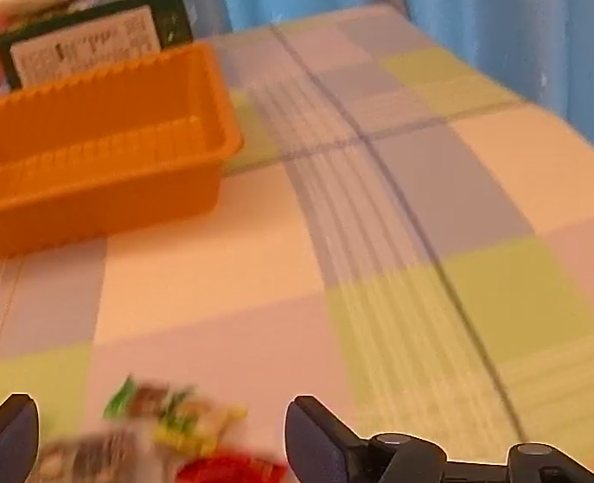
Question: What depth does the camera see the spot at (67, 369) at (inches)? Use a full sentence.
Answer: The spot at (67, 369) is at a depth of 14.7 in.

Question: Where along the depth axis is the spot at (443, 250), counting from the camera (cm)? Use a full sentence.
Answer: The spot at (443, 250) lies at roughly 41.9 cm from the camera.

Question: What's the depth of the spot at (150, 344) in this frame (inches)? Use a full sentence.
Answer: The spot at (150, 344) lies at roughly 15.1 in from the camera.

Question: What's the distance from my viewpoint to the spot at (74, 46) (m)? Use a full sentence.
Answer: The z-distance from the camera to the spot at (74, 46) is 0.627 m.

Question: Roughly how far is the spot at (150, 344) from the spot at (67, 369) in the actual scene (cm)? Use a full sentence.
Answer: Going straight from the spot at (150, 344) to the spot at (67, 369) covers 5.4 cm.

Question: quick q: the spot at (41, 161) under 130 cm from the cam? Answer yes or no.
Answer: Yes

